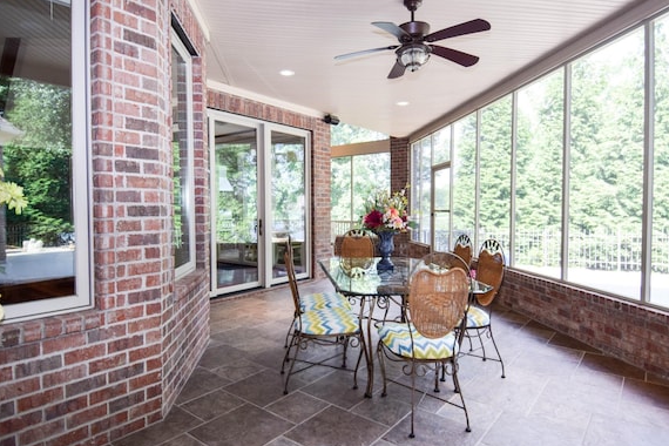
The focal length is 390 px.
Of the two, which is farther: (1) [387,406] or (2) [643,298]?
(2) [643,298]

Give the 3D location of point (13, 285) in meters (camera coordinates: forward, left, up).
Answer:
(1.92, 1.59, -0.31)

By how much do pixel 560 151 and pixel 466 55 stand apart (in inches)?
70.2

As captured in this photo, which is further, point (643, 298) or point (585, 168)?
point (585, 168)

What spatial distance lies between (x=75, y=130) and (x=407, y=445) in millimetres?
2327

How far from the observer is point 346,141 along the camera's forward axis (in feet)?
40.7

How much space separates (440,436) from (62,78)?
272cm

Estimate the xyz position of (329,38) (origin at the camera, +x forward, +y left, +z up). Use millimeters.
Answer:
(3603, 49, 1703)

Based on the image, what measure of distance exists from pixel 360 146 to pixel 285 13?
6.30 m

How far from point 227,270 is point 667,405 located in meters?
4.70

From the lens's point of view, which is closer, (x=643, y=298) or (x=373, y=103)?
(x=643, y=298)

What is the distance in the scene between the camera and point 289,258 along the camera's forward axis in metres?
2.78

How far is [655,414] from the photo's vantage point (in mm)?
2308

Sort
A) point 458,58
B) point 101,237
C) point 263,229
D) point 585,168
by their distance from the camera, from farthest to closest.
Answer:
point 263,229 → point 585,168 → point 458,58 → point 101,237

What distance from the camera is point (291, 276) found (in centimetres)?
278

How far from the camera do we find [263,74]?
4648 millimetres

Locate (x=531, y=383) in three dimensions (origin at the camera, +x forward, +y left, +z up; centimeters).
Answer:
(274, -137, -112)

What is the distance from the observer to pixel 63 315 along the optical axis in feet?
6.15

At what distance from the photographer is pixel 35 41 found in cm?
209

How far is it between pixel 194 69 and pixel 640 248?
3890 millimetres

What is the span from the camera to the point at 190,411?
234 cm

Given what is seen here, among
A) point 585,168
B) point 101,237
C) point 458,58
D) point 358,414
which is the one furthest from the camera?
point 585,168

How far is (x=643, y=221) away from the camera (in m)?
2.98
